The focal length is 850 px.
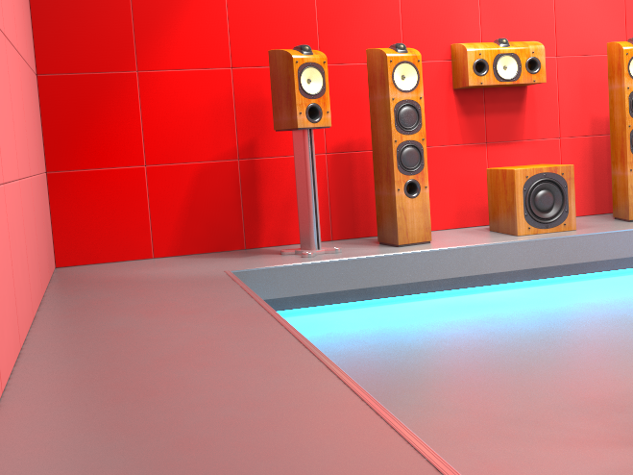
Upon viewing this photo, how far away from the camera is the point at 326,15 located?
4774 millimetres

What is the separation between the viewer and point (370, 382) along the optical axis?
2.88 meters

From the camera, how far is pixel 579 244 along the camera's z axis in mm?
4405

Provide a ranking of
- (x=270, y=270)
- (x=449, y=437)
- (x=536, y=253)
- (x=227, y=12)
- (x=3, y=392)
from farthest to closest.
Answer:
(x=227, y=12) → (x=536, y=253) → (x=270, y=270) → (x=449, y=437) → (x=3, y=392)

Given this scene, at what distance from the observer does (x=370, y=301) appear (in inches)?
170

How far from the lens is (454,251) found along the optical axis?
4236mm

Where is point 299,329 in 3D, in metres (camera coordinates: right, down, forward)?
(-0.07, 0.41, 3.79)

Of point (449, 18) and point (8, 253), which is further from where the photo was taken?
point (449, 18)

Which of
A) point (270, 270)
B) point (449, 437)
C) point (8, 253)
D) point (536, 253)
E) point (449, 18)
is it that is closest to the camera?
point (449, 437)

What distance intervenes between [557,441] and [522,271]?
95.9 inches

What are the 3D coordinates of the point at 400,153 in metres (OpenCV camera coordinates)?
(0.43, -0.43, 4.36)

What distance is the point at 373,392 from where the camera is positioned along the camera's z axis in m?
2.76

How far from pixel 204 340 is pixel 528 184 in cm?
250

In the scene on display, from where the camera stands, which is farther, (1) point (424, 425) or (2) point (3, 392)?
(1) point (424, 425)

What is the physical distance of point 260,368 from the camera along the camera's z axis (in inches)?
86.3

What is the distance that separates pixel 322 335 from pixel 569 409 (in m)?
1.40

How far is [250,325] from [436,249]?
5.57ft

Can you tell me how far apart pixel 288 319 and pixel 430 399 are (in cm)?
147

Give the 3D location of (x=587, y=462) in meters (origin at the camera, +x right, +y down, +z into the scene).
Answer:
(0.66, 0.55, 2.04)

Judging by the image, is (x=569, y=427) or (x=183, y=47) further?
(x=183, y=47)

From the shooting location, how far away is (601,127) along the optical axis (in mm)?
5256

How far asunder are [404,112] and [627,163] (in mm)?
1397

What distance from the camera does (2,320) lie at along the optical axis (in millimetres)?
2260
